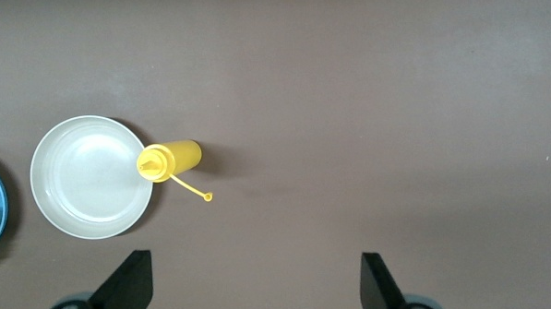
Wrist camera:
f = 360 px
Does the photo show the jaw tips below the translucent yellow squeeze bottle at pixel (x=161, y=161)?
Yes.
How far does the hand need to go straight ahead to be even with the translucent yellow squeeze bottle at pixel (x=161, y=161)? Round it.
Around 27 centimetres to go.
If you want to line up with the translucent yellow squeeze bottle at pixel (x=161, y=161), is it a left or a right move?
Confirmed: left.
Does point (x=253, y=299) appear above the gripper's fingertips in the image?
No.
